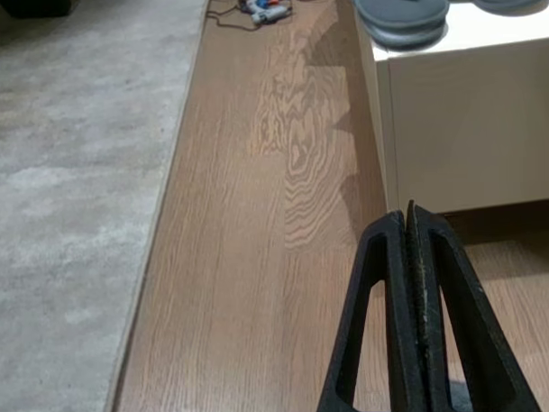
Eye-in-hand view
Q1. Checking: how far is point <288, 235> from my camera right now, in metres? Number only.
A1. 1.138

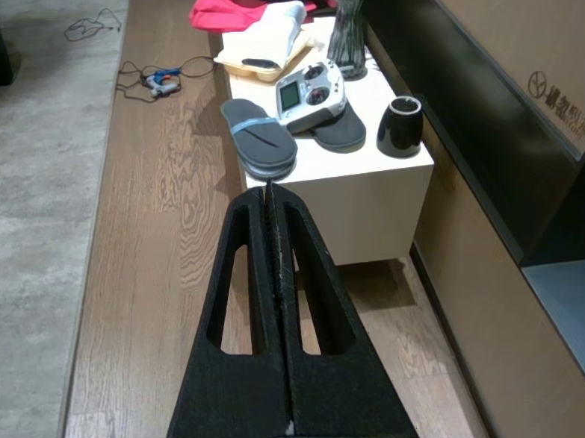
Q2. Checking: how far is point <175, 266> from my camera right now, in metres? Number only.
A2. 1.313

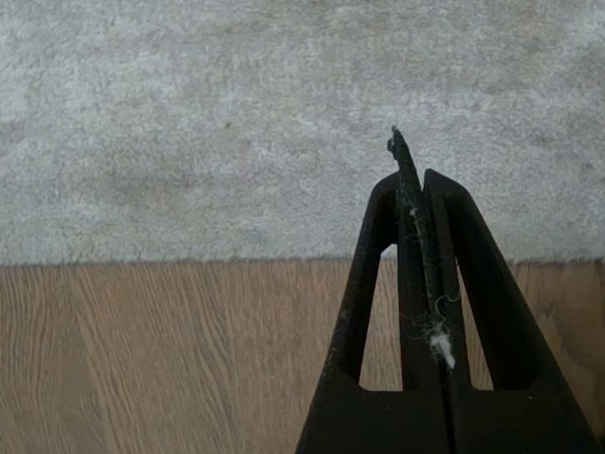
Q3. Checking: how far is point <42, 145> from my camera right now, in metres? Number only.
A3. 0.513

